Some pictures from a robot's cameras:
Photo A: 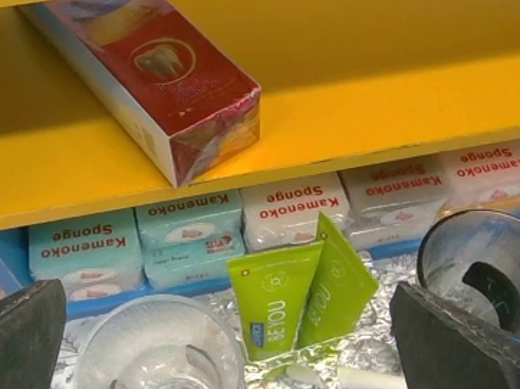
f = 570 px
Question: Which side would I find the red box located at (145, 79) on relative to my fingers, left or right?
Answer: left

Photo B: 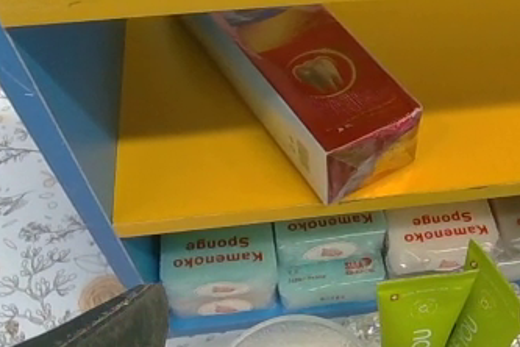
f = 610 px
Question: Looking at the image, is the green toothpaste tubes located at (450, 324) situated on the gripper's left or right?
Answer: right

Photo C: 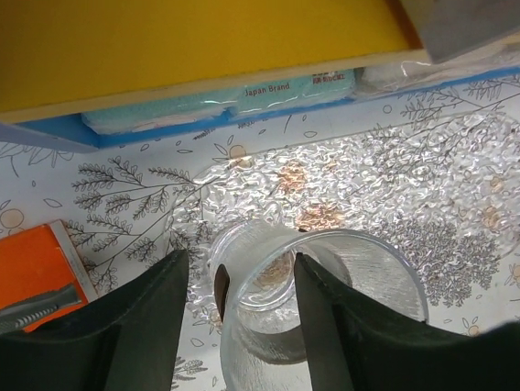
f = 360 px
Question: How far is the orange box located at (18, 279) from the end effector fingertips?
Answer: 0.128m

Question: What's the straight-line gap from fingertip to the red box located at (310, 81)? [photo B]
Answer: 0.174m

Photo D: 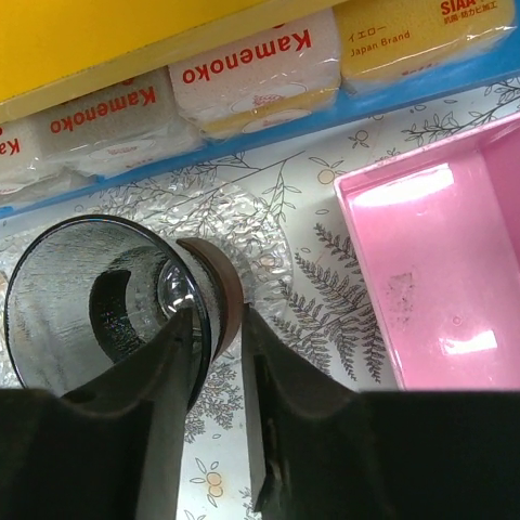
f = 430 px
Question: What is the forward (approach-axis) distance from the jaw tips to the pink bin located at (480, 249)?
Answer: 0.059m

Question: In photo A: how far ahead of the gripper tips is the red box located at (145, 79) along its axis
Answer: 0.152m

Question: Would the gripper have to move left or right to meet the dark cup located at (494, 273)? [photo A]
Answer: right

